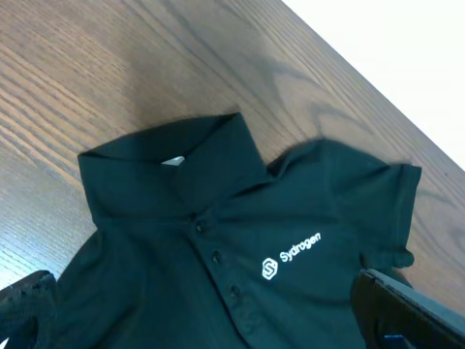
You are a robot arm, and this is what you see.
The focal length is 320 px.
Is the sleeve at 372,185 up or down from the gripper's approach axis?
Move down.
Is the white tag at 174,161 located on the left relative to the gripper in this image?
yes
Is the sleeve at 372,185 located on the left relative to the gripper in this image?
no
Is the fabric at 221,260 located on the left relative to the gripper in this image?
no
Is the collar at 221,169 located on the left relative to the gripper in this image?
no
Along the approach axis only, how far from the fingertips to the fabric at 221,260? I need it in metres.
0.200 metres along the approach axis.
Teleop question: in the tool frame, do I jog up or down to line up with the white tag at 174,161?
The gripper should go down.
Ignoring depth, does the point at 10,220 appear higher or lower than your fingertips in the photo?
In the photo, the point at 10,220 appears higher than the fingertips.
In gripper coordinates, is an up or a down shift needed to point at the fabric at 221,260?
You'd move down.
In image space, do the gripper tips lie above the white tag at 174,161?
No.
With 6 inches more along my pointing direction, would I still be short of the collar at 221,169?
yes
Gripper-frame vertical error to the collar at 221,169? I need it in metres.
Go 0.079 metres down.
